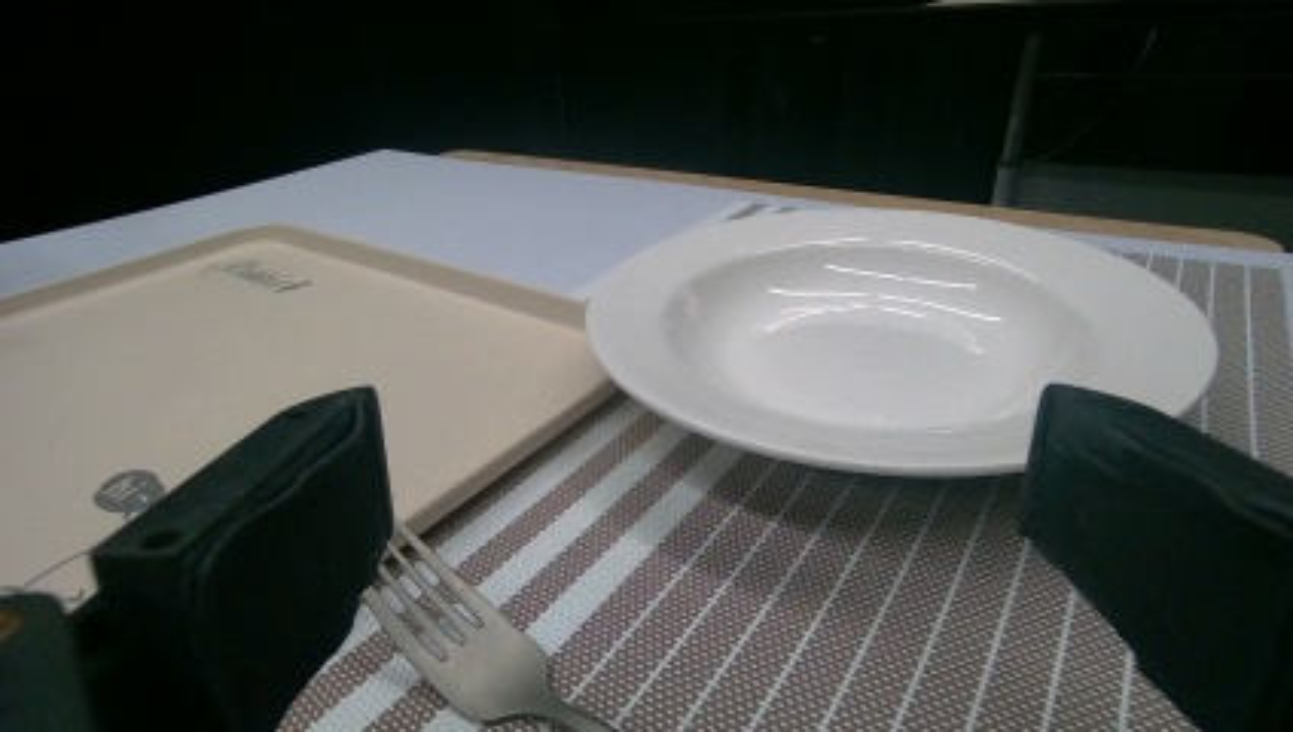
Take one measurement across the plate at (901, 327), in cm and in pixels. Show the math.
Real span: about 19.8 cm
Edges: (585, 327), (1216, 358)
Span in the image = sqrt((1216 - 585)^2 + (358 - 327)^2) = 632 px
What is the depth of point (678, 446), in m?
0.23
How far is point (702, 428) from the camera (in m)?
0.18
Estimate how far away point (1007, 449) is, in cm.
17.1
